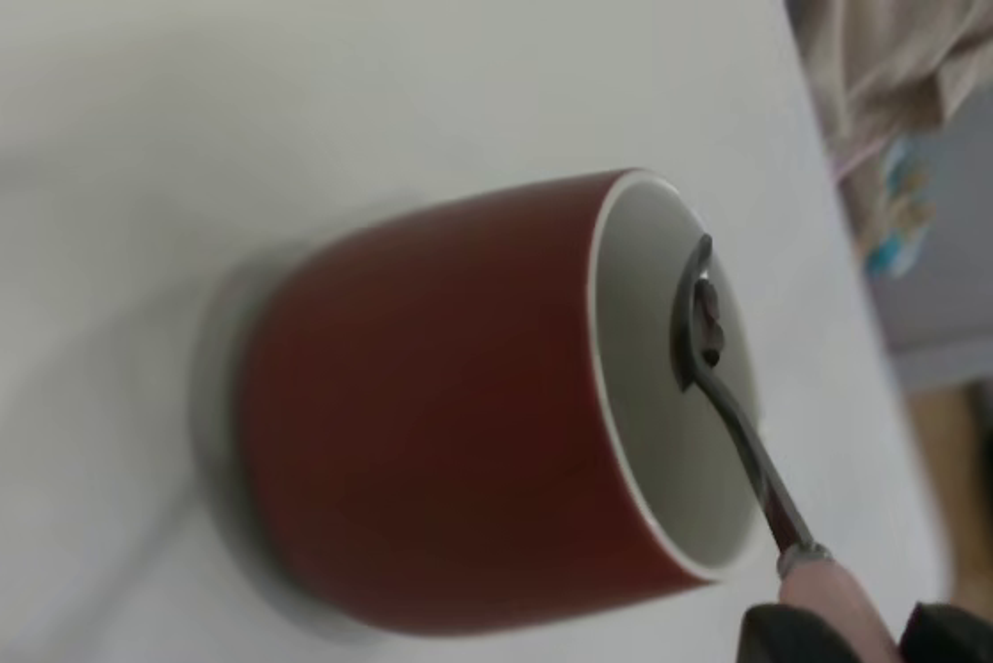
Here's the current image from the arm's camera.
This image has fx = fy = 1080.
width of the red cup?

9.1 centimeters.

